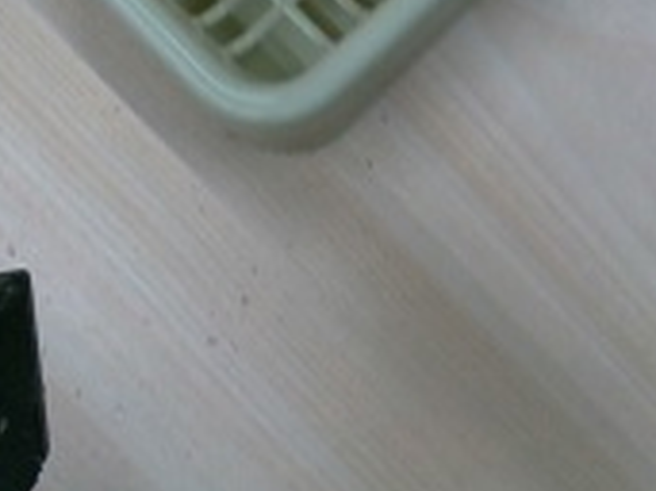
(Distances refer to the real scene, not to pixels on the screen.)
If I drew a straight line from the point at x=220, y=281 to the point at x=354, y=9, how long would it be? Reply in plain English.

The actual distance between the point at x=220, y=281 and the point at x=354, y=9 is close to 6.9 cm.

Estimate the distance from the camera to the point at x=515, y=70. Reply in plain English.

By my estimate, the point at x=515, y=70 is 19.0 cm from the camera.

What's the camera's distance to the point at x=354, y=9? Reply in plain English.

The camera's distance to the point at x=354, y=9 comes out to 18.1 cm.

